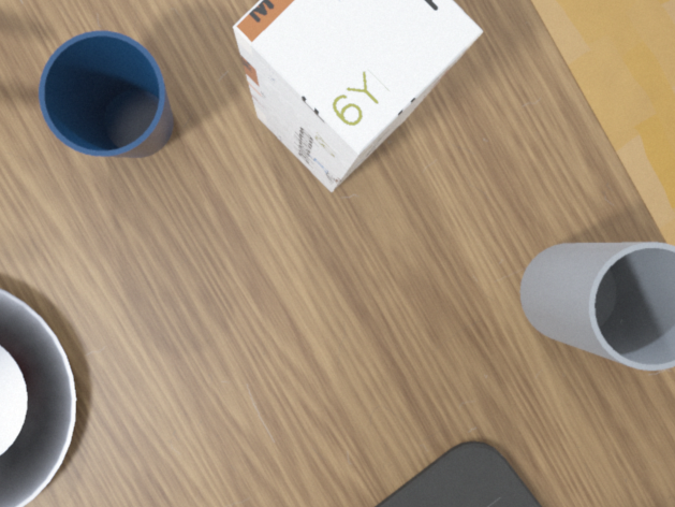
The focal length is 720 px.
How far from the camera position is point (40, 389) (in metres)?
0.469

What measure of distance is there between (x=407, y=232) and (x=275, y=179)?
9.6 centimetres

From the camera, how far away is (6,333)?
467 mm

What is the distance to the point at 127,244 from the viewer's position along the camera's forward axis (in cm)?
48.1

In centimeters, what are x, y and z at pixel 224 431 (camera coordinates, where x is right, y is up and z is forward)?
(-7.6, -12.0, 48.6)

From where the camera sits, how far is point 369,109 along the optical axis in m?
0.287

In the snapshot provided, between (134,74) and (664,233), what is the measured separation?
1.209 m

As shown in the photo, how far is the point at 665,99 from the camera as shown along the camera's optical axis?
1393 mm

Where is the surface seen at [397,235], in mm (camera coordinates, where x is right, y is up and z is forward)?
(41, 12, 492)

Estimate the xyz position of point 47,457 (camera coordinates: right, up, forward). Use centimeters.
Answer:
(-18.9, -13.3, 46.5)

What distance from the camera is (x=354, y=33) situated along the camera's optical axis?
28.6 cm

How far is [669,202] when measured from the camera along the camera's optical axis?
4.578 feet

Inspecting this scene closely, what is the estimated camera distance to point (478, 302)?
49.6 centimetres

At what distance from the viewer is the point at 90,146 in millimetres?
412
